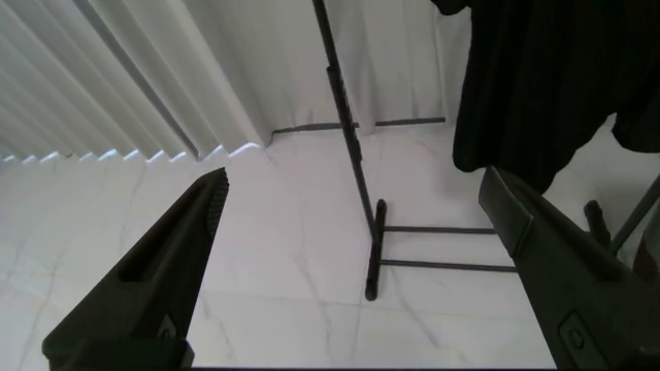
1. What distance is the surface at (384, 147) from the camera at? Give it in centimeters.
159.0 cm
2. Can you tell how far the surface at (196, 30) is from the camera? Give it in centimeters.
133.3 cm
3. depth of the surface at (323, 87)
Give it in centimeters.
160.7 cm
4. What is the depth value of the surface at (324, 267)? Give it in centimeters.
126.3 cm
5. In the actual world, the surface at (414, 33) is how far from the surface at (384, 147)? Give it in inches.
19.9 in
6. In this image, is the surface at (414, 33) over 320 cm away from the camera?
no
